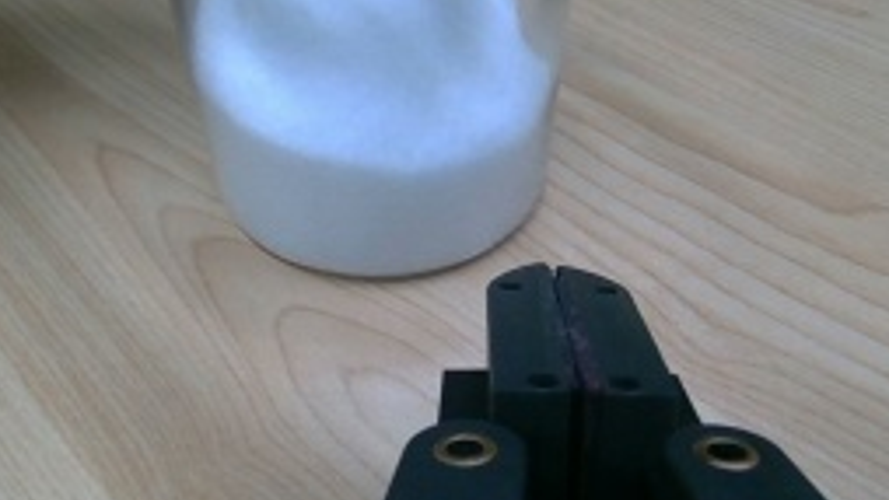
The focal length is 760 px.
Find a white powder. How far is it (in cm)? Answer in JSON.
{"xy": [372, 78], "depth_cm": 12.9}
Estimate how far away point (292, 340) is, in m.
0.15
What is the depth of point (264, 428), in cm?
13.9
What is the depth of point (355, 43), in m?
0.12
